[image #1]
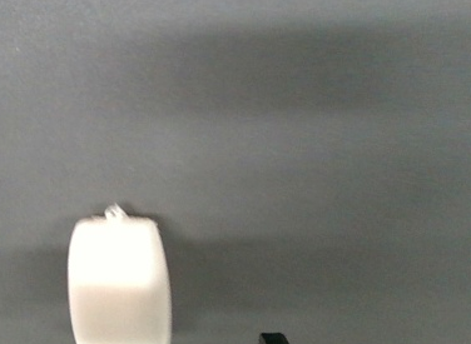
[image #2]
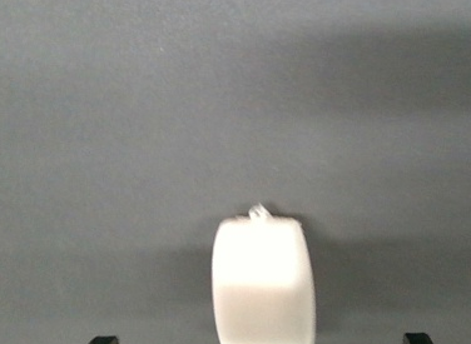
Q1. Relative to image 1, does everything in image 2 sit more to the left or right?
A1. Right

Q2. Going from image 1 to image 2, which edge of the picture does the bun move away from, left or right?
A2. Left

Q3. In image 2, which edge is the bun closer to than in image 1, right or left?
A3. Right

